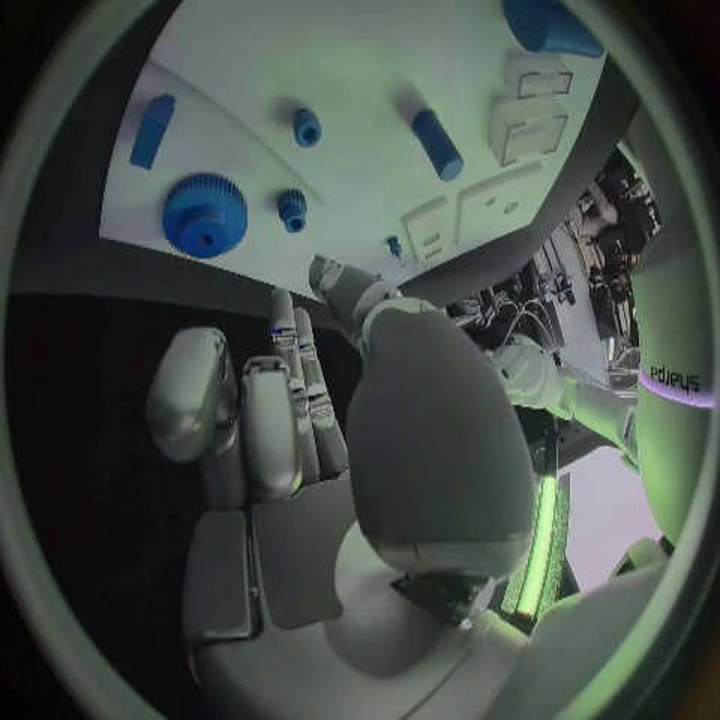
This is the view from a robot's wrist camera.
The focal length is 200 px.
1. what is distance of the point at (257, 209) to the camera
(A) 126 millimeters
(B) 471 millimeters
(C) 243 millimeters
A
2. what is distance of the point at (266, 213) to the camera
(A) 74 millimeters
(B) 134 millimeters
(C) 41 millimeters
B
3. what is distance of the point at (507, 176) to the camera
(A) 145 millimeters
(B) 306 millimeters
A
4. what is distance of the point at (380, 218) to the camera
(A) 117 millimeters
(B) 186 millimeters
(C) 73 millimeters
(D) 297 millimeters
B
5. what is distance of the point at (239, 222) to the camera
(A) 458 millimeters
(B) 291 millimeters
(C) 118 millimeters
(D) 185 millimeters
C
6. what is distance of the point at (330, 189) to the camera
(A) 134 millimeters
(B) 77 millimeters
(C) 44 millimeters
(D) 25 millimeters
A
